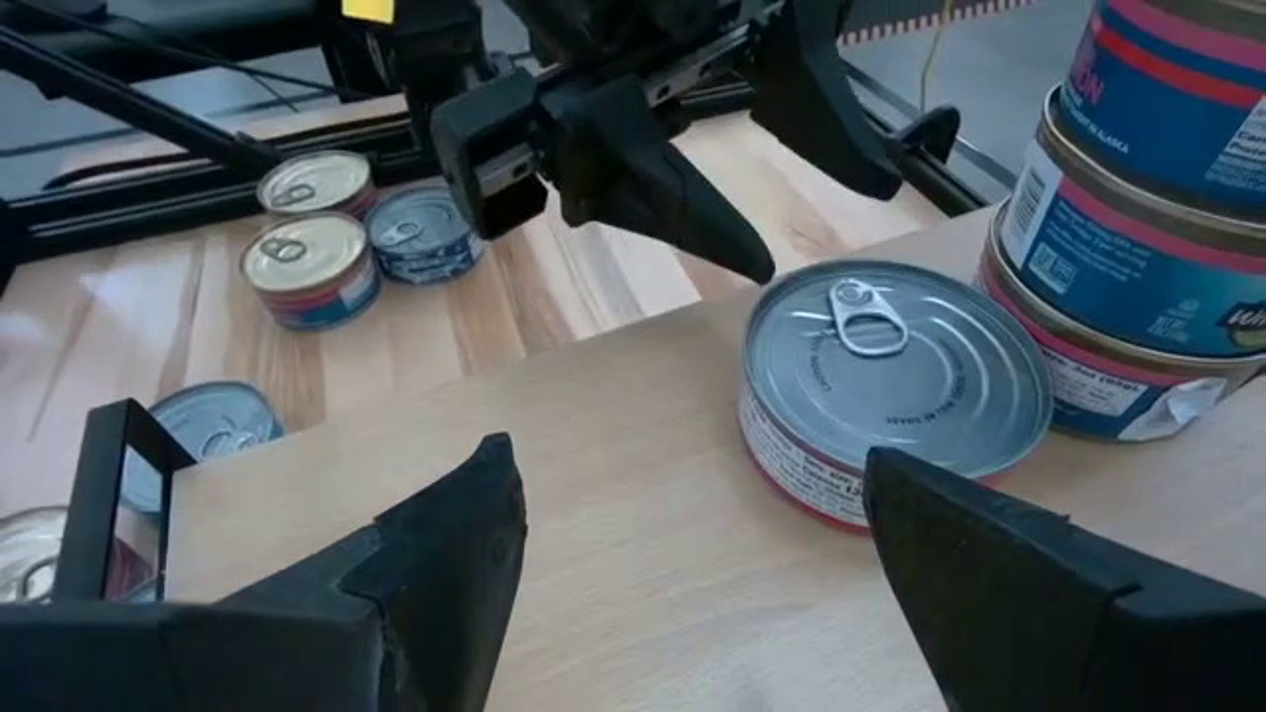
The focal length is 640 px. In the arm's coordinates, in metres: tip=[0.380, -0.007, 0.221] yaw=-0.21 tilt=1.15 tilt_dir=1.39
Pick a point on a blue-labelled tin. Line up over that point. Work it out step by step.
Blue-labelled tin: pixel (428, 248)
Going straight down, the gripper lands at: (699, 632)
Gap right in the picture ≈ -0.178 m
Gap up in the picture ≈ 0.323 m
Picture right, in the arm's axes = (cos(yaw), sin(yaw)) = (cos(-0.21), sin(-0.21)) = (0.978, -0.208)
Picture up, in the arm's axes = (-sin(yaw), cos(yaw)) = (0.208, 0.978)
Move = gap right * picture right + gap up * picture up = -0.178 * (0.978, -0.208) + 0.323 * (0.208, 0.978) = (-0.107, 0.353) m
Target = tip + move = (0.380, -0.007) + (-0.107, 0.353) = (0.273, 0.346) m
Distance to move = sqrt((-0.107)^2 + 0.353^2) = 0.369 m
Lined up before moving (within 0.02 m)? 0.369 >= 0.02, so no
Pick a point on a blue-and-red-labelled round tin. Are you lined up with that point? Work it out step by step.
Blue-and-red-labelled round tin: pixel (309, 269)
Going straight down, the gripper lands at: (699, 632)
Gap right in the picture ≈ -0.249 m
Gap up in the picture ≈ 0.287 m
Picture right, in the arm's axes = (cos(yaw), sin(yaw)) = (cos(-0.21), sin(-0.21)) = (0.978, -0.208)
Picture up, in the arm's axes = (-sin(yaw), cos(yaw)) = (0.208, 0.978)
Move = gap right * picture right + gap up * picture up = -0.249 * (0.978, -0.208) + 0.287 * (0.208, 0.978) = (-0.184, 0.332) m
Target = tip + move = (0.380, -0.007) + (-0.184, 0.332) = (0.196, 0.325) m
Distance to move = sqrt((-0.184)^2 + 0.332^2) = 0.380 m
Lined up (within 0.02 m)? 0.380 >= 0.02, so no
